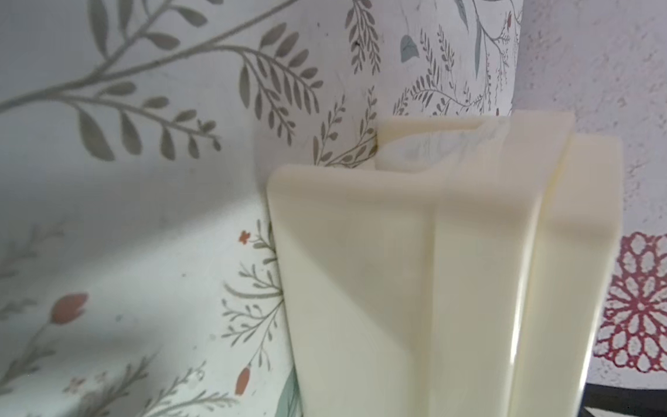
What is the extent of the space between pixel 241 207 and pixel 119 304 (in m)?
0.041

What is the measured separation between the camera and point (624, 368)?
46.1 cm

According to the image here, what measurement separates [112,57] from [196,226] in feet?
0.133

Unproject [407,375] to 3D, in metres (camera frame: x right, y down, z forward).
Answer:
(0.023, 0.050, 0.120)

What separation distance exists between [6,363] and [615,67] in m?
0.496

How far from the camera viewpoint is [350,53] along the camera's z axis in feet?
0.518

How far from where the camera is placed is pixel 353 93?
0.162m

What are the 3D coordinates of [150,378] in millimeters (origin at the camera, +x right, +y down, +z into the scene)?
(-46, 40, 100)

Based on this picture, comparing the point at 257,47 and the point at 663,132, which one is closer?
the point at 257,47

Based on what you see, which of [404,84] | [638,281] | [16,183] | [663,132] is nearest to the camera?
[16,183]

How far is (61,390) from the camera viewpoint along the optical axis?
8.3cm

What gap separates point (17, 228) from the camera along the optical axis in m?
0.074

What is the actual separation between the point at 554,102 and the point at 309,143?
0.395m

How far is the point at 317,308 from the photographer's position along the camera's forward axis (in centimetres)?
12.9

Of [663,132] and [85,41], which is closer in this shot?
[85,41]

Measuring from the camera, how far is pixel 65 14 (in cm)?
7.6

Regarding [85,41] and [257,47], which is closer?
[85,41]

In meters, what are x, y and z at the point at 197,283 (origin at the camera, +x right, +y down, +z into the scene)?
(-0.037, 0.020, 0.109)

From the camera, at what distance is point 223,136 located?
110mm

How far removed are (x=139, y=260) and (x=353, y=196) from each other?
0.053 m

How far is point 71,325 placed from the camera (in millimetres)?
83

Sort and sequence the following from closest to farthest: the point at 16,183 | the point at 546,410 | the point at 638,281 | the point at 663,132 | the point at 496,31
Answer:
the point at 16,183 < the point at 546,410 < the point at 496,31 < the point at 663,132 < the point at 638,281

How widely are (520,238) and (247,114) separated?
79 mm
